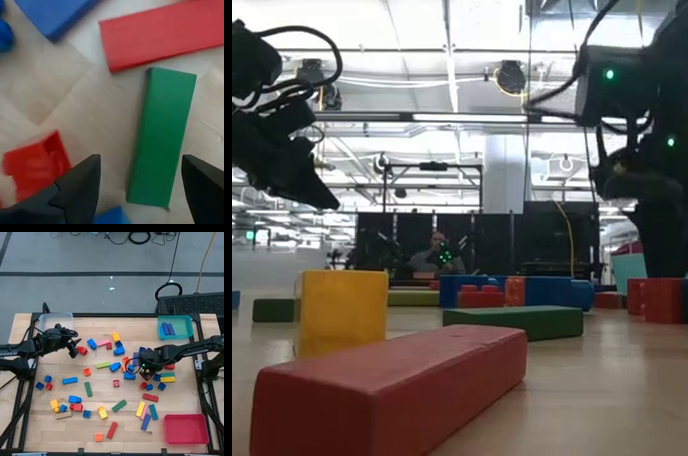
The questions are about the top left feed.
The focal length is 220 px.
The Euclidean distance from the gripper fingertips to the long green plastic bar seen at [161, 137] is 0.8 in.
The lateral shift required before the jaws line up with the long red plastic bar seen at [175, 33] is 0.6 in to the right.
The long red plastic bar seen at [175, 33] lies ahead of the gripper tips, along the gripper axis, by 0.8 in.
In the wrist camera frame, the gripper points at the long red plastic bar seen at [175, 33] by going up.
